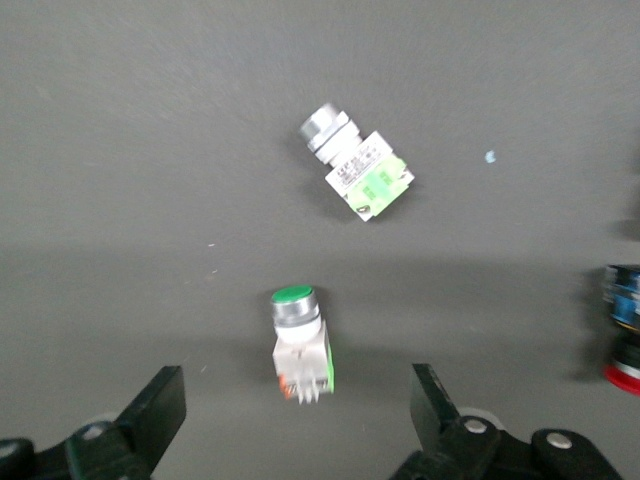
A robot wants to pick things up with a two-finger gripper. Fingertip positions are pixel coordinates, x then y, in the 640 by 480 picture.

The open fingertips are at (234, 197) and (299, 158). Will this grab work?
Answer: No

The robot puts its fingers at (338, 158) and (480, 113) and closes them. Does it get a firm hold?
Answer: No

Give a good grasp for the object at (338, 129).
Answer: [[314, 193], [388, 123]]

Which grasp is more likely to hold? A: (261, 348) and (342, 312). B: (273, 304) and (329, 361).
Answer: A

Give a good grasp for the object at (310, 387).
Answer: [[262, 340], [342, 325]]

